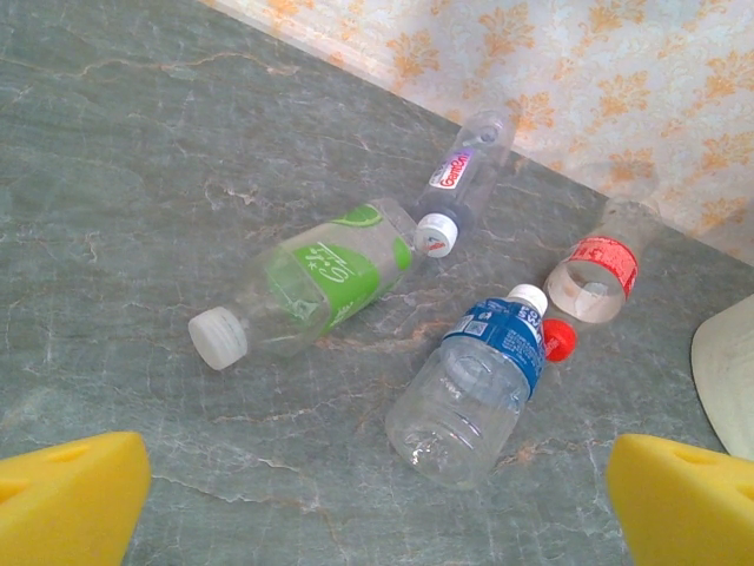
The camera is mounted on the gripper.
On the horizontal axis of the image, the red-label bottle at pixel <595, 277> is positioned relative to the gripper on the right.
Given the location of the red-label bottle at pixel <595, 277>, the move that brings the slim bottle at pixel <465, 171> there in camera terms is 105 mm to the right, 86 mm down and 2 mm back.
